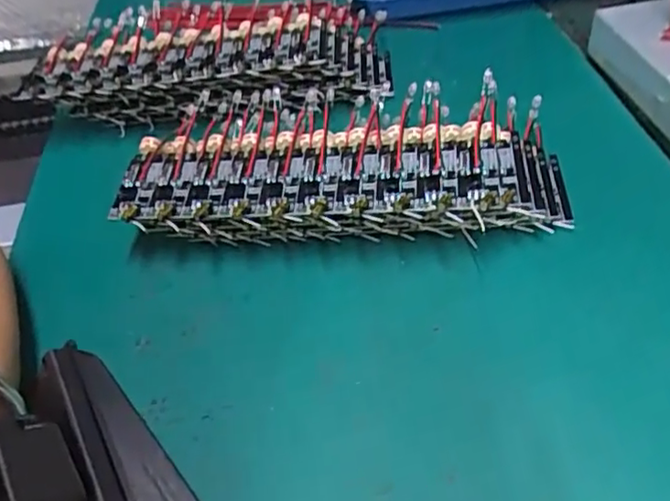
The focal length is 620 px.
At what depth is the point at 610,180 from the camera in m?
0.293

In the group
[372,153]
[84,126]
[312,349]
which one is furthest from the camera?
[84,126]

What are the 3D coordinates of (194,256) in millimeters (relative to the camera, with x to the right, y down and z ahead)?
(-61, 3, 269)

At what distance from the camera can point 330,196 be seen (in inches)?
9.60

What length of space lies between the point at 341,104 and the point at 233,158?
100 millimetres

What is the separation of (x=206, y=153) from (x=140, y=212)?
40 mm

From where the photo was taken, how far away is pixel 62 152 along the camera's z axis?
1.117 ft

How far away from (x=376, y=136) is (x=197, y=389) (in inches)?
4.97

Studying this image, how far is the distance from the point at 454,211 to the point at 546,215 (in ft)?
0.133

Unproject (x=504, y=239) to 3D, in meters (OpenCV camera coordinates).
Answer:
(0.070, -0.004, 0.256)

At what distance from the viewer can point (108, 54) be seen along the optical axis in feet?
1.125

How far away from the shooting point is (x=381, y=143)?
0.860 ft

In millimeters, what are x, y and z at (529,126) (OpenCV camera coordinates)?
(88, -56, 280)

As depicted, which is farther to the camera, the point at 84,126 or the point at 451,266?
the point at 84,126

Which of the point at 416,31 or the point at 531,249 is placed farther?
the point at 416,31

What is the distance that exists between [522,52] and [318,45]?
0.426 feet

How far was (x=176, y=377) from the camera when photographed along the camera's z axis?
22.7 centimetres

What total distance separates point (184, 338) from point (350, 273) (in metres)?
0.071

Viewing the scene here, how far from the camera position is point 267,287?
25.3 centimetres

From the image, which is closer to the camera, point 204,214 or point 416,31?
point 204,214

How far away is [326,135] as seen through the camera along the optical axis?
0.861ft

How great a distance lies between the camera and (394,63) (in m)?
0.357

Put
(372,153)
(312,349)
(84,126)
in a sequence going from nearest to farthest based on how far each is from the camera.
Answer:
(312,349)
(372,153)
(84,126)
